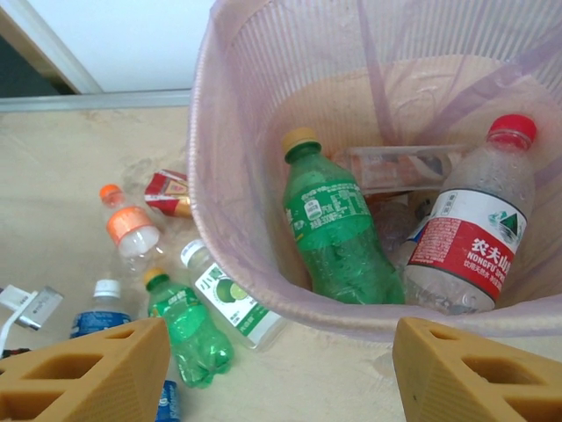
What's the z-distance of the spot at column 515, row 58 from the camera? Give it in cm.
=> About 27 cm
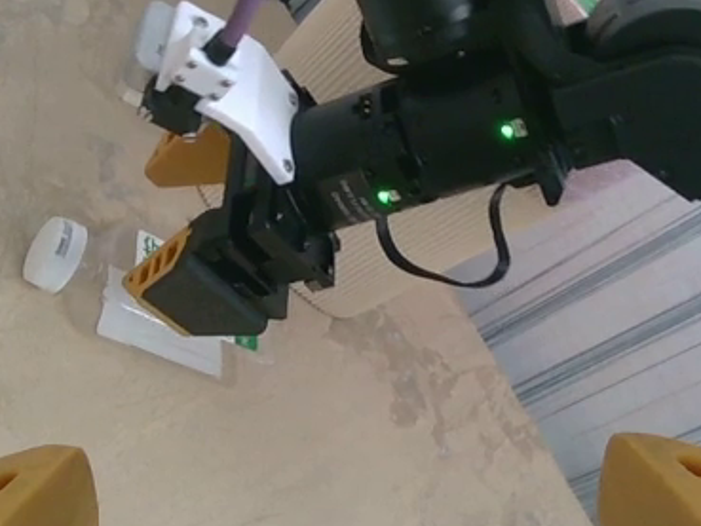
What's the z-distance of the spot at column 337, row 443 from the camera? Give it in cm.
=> About 55 cm
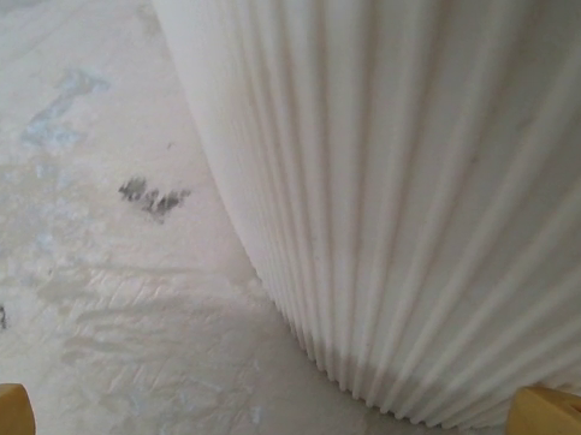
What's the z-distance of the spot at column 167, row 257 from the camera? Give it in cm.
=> About 18 cm
